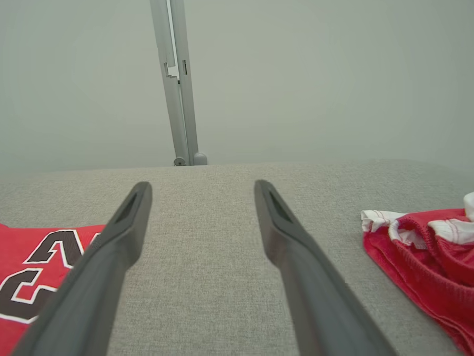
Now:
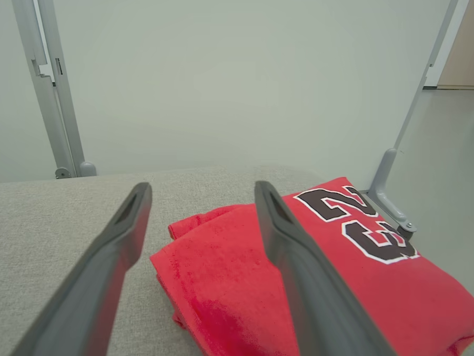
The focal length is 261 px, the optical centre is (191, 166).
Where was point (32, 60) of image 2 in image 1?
[164, 63]
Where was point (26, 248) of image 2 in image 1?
[192, 217]
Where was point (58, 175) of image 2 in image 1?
[175, 164]
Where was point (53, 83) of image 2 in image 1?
[178, 83]
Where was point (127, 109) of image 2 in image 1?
[240, 104]
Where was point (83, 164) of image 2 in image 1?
[196, 154]
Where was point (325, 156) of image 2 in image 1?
[459, 154]
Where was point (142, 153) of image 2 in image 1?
[251, 146]
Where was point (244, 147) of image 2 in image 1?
[359, 142]
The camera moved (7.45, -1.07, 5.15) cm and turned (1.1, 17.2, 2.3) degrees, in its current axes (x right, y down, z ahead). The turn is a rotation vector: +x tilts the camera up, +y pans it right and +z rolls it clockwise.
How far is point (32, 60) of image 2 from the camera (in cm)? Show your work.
In image 1: (164, 63)
Lens distortion: small
Corrected for the turn = (164, 63) rotated by (-1.1, -17.2, -2.3) degrees = (76, 63)
Parallax in x = 76 - 32 = 44 px
Pixels from centre = 76 - 191 = -115 px
Depth = (focal length * move right - pixels from centre * move ahead) / parallax = (261 * 7.45 - (-115) * 5.15) / 44 = (1944.45 - (-592.25)) / 44 = 2536.7 / 44 = 57.7 cm
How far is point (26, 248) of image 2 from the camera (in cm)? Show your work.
In image 1: (192, 217)
Lens distortion: small
Corrected for the turn = (192, 217) rotated by (-1.1, -17.2, -2.3) degrees = (113, 226)
Parallax in x = 113 - 26 = 87 px
Pixels from centre = 113 - 191 = -78 px
Depth = (focal length * move right - pixels from centre * move ahead) / parallax = (261 * 7.45 - (-78) * 5.15) / 87 = (1944.45 - (-401.7)) / 87 = 2346.15 / 87 = 27.0 cm
